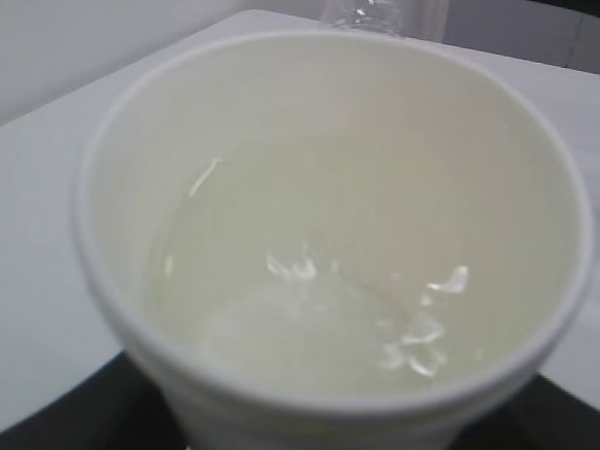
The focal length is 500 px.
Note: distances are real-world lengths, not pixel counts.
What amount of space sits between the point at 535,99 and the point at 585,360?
12.26 inches

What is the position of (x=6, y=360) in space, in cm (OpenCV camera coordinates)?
(-15.3, 7.1, 27.0)

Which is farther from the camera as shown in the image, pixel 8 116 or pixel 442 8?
pixel 442 8

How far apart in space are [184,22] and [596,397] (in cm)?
57.6

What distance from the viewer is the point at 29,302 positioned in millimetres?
301

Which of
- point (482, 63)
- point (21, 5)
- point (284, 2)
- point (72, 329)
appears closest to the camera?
point (72, 329)

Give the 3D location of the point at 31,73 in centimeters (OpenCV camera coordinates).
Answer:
(-25.2, -14.2, 47.8)

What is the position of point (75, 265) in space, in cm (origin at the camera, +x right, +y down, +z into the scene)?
(-14.2, 2.5, 32.4)

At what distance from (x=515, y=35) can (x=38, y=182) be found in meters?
1.39

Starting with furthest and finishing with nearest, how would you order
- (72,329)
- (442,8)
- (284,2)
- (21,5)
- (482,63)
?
1. (442,8)
2. (284,2)
3. (482,63)
4. (21,5)
5. (72,329)

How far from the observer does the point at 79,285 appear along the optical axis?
311 millimetres

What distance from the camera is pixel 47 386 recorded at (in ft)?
0.85

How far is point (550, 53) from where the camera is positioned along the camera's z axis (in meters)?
1.44

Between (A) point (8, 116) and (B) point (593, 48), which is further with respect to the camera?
(B) point (593, 48)

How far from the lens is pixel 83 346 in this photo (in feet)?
0.91

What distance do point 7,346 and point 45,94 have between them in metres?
0.31

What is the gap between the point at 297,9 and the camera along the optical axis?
828mm

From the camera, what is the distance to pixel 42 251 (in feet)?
1.09

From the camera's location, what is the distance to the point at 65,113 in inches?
18.52

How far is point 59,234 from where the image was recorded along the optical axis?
346 mm

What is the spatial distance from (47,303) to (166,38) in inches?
16.08

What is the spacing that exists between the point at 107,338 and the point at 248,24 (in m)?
0.51

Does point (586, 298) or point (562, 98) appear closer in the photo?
point (586, 298)
